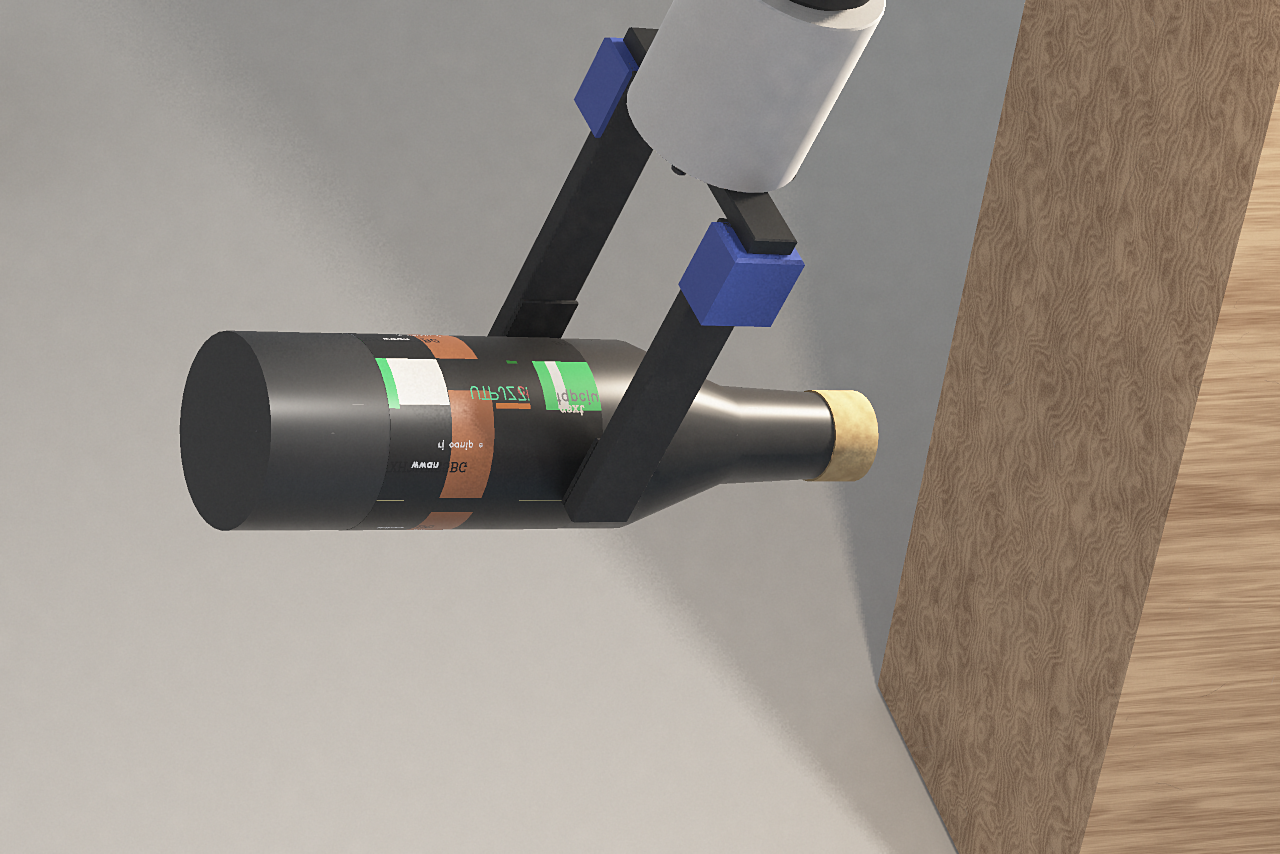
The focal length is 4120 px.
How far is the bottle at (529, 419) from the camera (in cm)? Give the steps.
Physical span ~ 5.9 cm
Edge pixels: (529, 337), (529, 528)
Apparent span = 528 - 337 = 191 px
Distance = focal length * physical span / apparent span = 4120 * 5.9 / 191 = 127.3 cm
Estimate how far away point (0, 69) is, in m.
3.152
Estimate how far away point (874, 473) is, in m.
2.870
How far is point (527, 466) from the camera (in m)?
1.259
